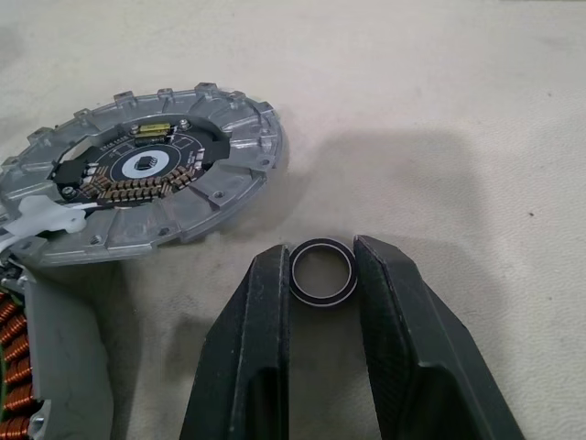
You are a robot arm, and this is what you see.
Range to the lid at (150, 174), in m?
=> The camera is 0.115 m from the lid at (150, 174).
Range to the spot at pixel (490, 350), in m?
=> The camera is 0.088 m from the spot at pixel (490, 350).
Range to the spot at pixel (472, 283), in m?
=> The camera is 0.097 m from the spot at pixel (472, 283).
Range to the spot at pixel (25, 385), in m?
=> The camera is 0.077 m from the spot at pixel (25, 385).
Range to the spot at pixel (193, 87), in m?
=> The camera is 0.157 m from the spot at pixel (193, 87).
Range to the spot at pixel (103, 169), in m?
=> The camera is 0.120 m from the spot at pixel (103, 169).
